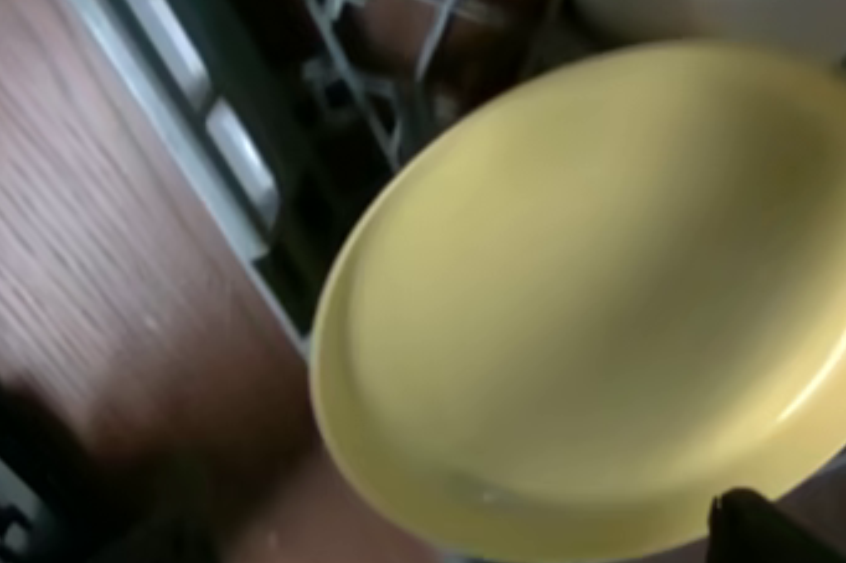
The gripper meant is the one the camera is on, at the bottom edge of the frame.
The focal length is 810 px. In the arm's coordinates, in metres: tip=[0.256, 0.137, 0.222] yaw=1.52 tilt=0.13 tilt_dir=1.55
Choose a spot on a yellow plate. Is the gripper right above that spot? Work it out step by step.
Yellow plate: pixel (633, 288)
Where the gripper would land: (384, 183)
Gap right in the image ≈ 0.075 m
Gap up in the image ≈ -0.043 m
Image right, in the arm's axes = (cos(yaw), sin(yaw)) = (cos(1.52), sin(1.52)) = (0.051, 0.999)
Image up, in the arm's axes = (-sin(yaw), cos(yaw)) = (-0.999, 0.051)
Move = gap right × image right + gap up × image up = 0.075 × (0.051, 0.999) + (-0.043) × (-0.999, 0.051) = (0.047, 0.073) m
New position = tip + move = (0.256, 0.137) + (0.047, 0.073) = (0.303, 0.210) m
Distance to move = √(0.047² + 0.073²) = 0.087 m
Lined up (within 0.02 m)? 0.087 ≥ 0.02, so no
